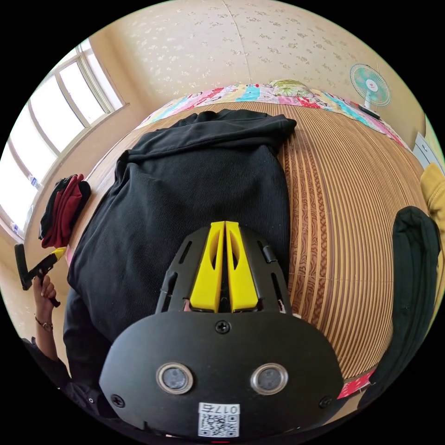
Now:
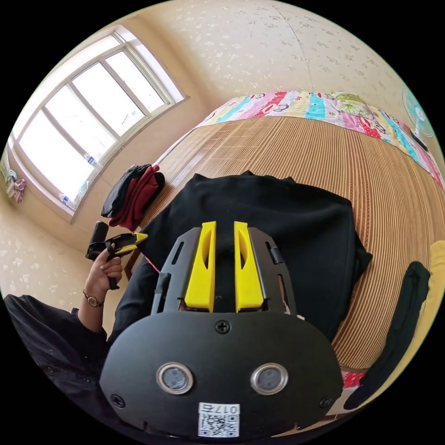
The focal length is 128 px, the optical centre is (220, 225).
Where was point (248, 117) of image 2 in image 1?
[178, 112]
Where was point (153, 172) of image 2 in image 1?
[77, 181]
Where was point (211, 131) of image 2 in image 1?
[141, 131]
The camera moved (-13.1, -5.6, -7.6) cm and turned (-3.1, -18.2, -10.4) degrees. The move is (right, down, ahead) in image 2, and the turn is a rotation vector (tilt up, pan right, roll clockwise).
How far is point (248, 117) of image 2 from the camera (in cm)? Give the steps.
In image 1: (178, 112)
Lens distortion: too large to triangulate
Depth ≈ 70.5 cm
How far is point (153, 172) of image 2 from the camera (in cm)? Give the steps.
In image 1: (77, 181)
Lens distortion: too large to triangulate
Depth ≈ 59.3 cm
